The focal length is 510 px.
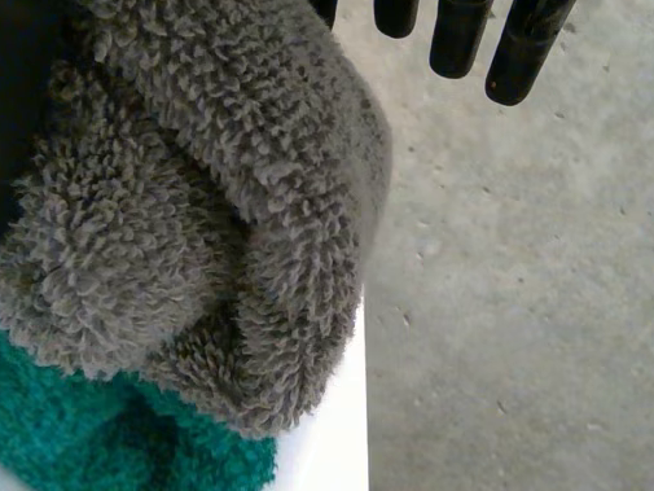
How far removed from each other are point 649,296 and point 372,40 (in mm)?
404

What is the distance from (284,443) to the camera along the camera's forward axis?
0.538 feet

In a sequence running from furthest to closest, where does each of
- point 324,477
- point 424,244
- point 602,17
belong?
point 424,244, point 602,17, point 324,477

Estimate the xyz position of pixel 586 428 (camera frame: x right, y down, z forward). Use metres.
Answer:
(0.312, 0.220, 0.646)

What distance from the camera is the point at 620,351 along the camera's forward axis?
0.60 m

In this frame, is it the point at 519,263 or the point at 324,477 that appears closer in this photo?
the point at 324,477

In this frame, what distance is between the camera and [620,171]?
522 millimetres

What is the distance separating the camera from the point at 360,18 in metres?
0.48

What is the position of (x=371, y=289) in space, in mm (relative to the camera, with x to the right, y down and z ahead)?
(49, 50, 591)

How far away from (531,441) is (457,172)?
361 millimetres

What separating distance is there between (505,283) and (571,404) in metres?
0.18

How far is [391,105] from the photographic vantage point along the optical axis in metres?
0.51

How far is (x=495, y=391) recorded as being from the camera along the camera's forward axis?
63.4cm

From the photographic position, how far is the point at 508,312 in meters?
0.59

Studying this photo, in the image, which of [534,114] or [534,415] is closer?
[534,114]

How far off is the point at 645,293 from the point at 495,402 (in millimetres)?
208

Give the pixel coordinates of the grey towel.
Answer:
(209, 169)

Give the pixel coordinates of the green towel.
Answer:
[42,429]

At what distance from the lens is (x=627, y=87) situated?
0.49 m
